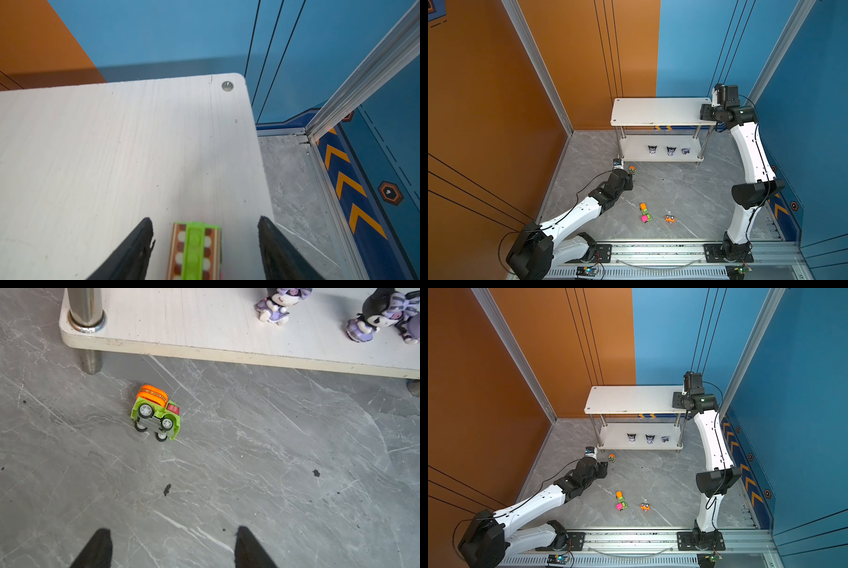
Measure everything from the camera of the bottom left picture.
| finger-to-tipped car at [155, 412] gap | 0.141 m |
